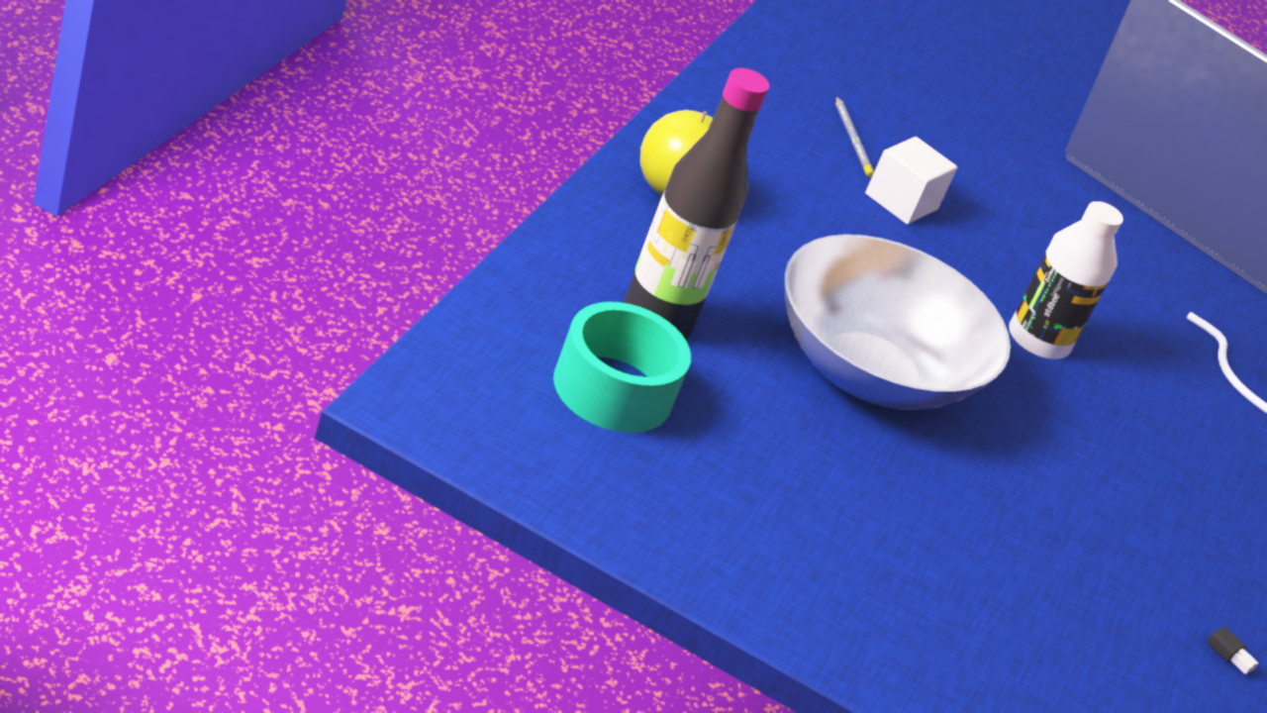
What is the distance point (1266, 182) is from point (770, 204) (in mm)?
460

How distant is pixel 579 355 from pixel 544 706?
74.9 centimetres

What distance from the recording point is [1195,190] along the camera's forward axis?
209.6cm

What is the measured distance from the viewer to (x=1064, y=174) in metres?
2.158

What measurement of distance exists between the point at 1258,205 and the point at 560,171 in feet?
3.963

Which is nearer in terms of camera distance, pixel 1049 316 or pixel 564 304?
pixel 564 304

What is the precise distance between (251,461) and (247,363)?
0.531ft

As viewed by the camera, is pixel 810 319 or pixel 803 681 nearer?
pixel 803 681

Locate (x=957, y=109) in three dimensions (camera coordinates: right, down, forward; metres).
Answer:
(0.316, -0.240, 2.194)

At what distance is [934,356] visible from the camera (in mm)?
1847

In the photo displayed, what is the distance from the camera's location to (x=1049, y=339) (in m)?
1.899

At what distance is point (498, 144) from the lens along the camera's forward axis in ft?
10.050

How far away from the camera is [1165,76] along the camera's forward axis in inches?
81.12

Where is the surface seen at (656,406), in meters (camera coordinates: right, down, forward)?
(0.017, 0.037, 1.668)

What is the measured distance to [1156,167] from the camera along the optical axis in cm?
211.3

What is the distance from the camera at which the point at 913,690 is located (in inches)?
61.19

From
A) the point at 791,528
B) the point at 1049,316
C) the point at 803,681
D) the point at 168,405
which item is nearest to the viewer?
the point at 803,681

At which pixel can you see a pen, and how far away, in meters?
(854,138), 2.082 meters
